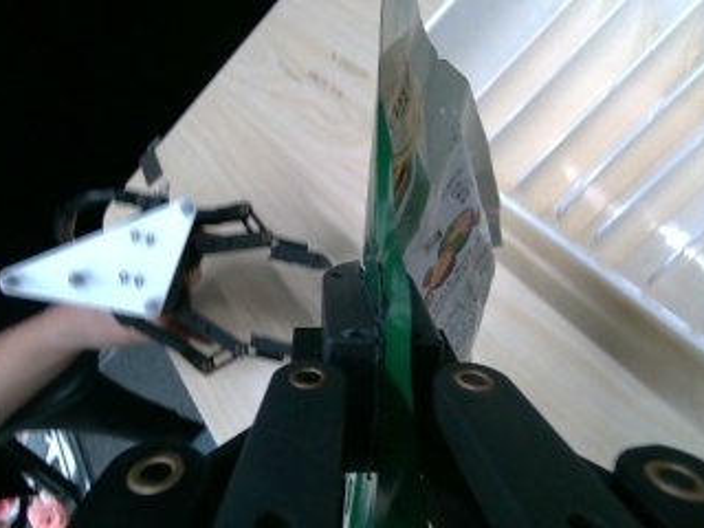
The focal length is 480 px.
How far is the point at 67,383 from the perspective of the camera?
1.345 feet

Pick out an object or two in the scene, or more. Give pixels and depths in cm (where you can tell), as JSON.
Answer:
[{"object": "white ribbed plastic tray", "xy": [652, 188], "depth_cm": 28.0}, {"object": "pouch", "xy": [421, 207]}]

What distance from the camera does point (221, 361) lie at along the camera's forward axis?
0.981ft

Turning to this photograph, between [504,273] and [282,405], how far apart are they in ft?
0.846

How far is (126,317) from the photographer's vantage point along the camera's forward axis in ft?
0.918

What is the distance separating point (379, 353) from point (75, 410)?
457 millimetres

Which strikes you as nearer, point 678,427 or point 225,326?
point 678,427

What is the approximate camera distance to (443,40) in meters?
0.273

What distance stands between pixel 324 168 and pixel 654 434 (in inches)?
10.84

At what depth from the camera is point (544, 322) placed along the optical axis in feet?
0.932

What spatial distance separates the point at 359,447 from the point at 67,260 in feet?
0.686

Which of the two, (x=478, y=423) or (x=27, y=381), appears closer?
(x=478, y=423)

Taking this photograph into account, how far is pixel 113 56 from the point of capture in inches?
19.09

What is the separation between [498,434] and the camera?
61mm

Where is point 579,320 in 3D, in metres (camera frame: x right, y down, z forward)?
(0.126, 0.031, 0.277)

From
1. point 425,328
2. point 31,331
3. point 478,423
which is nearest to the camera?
point 478,423

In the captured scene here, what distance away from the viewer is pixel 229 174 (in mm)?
436

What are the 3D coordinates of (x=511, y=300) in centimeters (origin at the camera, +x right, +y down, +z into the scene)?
(9.5, 2.2, 29.6)
